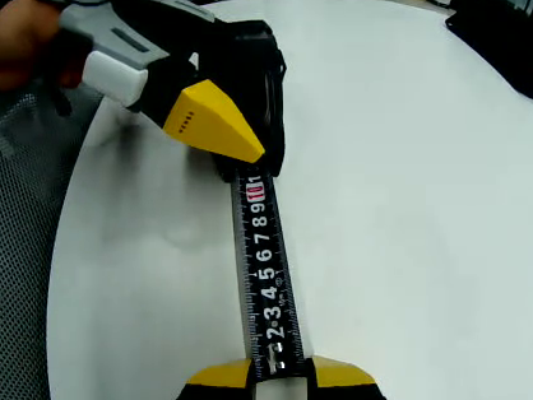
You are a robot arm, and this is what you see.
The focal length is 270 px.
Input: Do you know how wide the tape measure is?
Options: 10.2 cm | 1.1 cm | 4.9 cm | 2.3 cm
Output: 2.3 cm
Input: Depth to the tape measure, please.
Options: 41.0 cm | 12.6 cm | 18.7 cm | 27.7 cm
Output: 12.6 cm
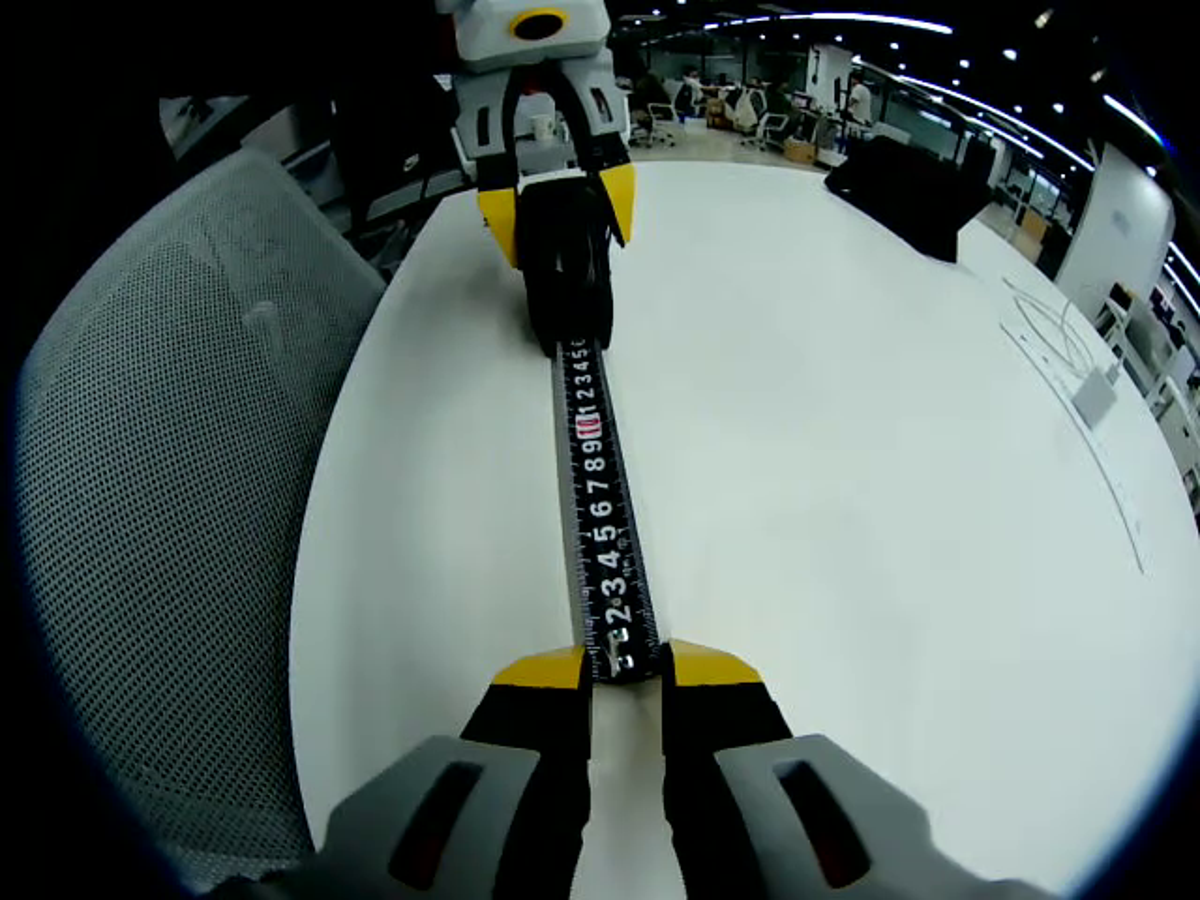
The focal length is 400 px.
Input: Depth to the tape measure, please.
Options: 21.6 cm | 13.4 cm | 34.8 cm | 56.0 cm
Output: 13.4 cm
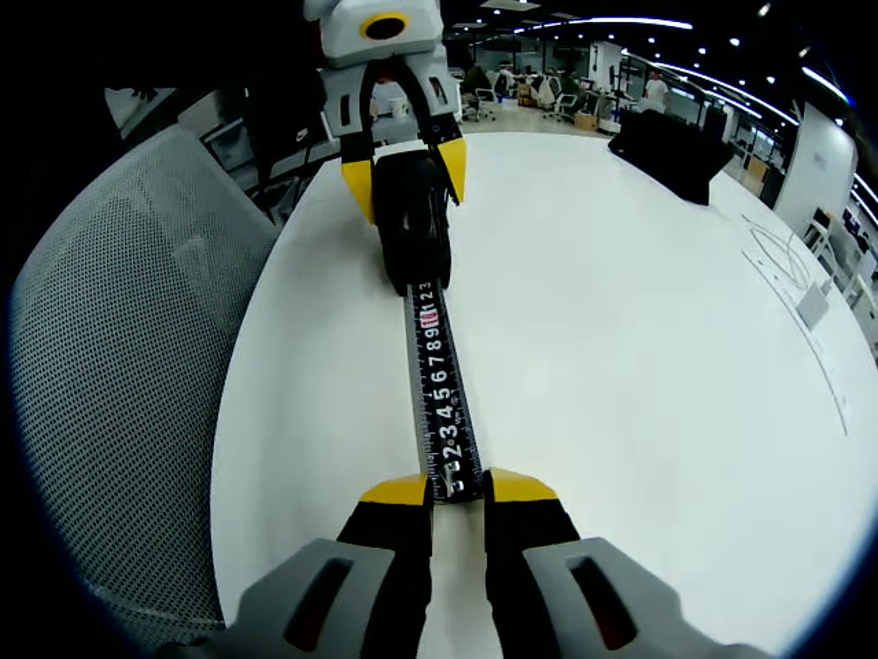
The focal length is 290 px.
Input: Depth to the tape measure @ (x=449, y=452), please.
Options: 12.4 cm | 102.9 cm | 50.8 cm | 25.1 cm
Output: 12.4 cm
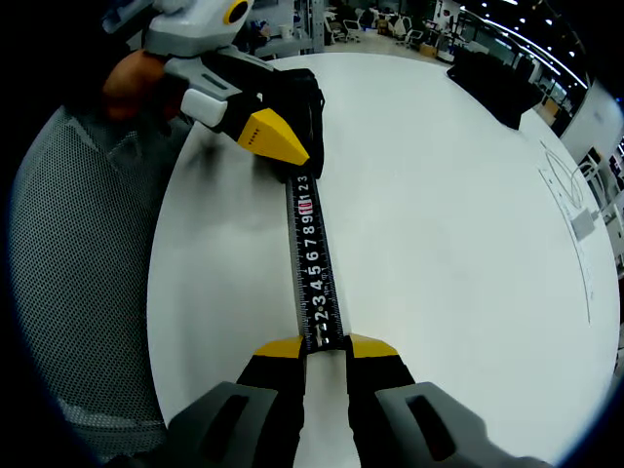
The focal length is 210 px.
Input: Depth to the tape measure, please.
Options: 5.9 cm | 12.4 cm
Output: 12.4 cm
